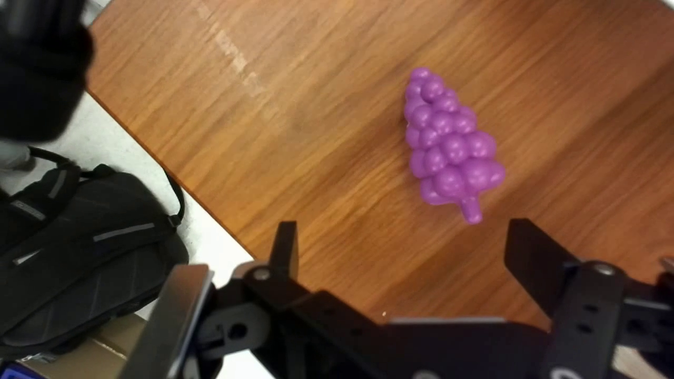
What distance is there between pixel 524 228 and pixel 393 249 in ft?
0.31

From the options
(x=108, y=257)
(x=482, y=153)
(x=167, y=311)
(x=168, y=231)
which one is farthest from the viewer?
(x=168, y=231)

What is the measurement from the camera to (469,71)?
211 millimetres

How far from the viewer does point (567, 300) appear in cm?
9.3

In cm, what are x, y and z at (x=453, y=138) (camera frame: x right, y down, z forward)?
(5.4, -2.4, 17.9)

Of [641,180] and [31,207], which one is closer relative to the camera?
[641,180]

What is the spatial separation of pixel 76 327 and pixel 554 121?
0.85 metres

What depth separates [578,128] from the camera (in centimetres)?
21.3

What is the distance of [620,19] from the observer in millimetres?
202

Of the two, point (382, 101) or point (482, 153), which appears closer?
point (482, 153)

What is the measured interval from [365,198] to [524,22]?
0.415ft

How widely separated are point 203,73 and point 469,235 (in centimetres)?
18.0

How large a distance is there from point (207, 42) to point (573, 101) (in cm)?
20.4

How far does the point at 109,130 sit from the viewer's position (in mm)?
955

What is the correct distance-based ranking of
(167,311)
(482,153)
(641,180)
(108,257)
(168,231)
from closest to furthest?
(167,311)
(482,153)
(641,180)
(108,257)
(168,231)

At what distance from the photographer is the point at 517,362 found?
82mm

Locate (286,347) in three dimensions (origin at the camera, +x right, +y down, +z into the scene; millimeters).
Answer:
(-13, 39, 97)

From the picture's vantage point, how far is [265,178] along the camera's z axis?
229mm

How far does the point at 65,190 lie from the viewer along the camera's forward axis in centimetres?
83.4

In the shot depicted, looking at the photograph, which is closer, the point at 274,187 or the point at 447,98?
the point at 447,98

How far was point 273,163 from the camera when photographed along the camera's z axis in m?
0.23

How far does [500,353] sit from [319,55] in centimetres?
17.7

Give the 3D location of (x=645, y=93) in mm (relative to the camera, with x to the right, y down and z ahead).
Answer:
(165, -52, 207)
